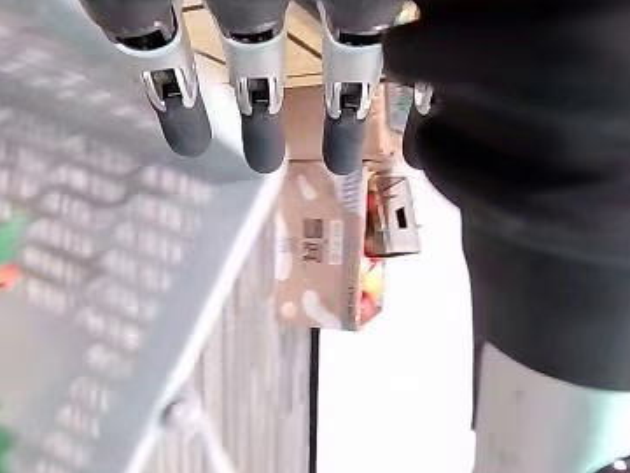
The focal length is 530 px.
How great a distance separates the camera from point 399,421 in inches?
71.59

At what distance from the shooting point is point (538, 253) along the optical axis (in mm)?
62

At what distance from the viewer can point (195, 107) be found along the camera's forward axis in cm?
15.8

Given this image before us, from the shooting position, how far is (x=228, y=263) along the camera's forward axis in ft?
0.780

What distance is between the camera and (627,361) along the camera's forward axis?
64mm

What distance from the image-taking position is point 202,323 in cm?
23.3

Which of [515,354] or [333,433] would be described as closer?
[515,354]

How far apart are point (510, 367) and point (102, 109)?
213 mm

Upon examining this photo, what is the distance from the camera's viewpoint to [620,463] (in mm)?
70

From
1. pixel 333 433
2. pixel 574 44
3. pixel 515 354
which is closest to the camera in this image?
pixel 574 44

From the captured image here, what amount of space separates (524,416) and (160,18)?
10.3cm

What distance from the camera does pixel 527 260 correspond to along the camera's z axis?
0.064m

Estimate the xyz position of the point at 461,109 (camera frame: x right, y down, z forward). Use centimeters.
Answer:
(1.7, -1.5, 6.4)

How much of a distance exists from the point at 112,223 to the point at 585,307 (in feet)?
0.726

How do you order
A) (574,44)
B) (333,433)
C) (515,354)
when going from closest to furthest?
(574,44) < (515,354) < (333,433)

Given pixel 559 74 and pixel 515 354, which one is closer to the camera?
pixel 559 74

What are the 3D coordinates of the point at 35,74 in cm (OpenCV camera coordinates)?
(-11.2, -6.4, 22.3)

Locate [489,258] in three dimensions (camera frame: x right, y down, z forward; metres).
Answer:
(0.023, 0.003, 0.069)

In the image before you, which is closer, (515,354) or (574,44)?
(574,44)

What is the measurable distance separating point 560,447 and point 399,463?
6.333 ft

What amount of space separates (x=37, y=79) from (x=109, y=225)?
0.211ft

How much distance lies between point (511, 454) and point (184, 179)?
200 mm

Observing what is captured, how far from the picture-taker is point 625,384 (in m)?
0.065
